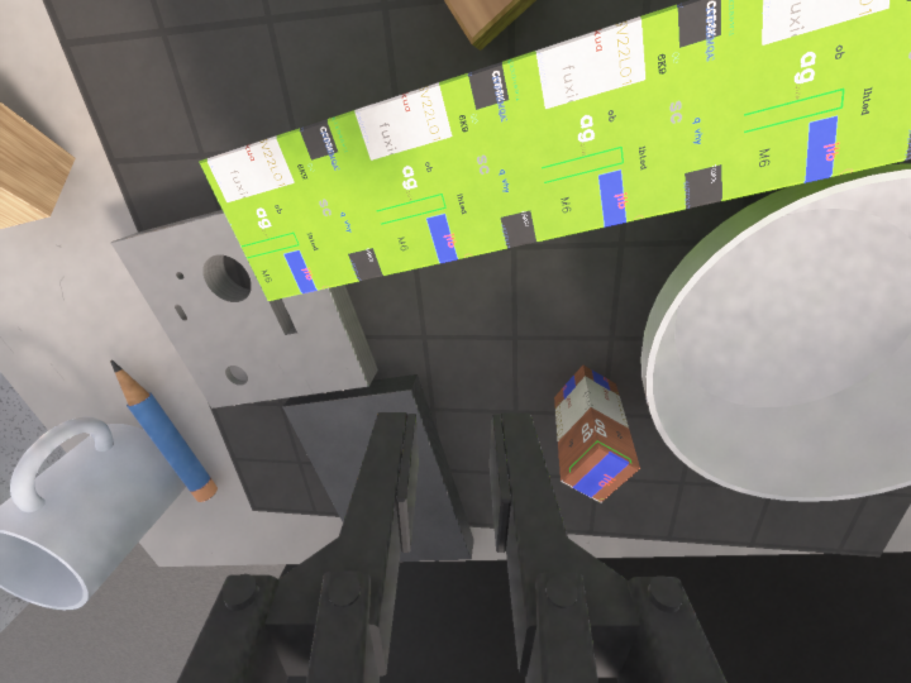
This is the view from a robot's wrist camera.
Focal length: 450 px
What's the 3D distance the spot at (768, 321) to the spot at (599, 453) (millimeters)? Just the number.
105
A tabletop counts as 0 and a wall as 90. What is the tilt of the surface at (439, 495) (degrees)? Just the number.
1
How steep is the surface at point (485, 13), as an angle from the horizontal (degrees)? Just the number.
0
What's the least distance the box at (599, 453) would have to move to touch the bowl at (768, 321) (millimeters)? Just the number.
12
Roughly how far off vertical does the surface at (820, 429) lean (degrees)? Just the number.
40
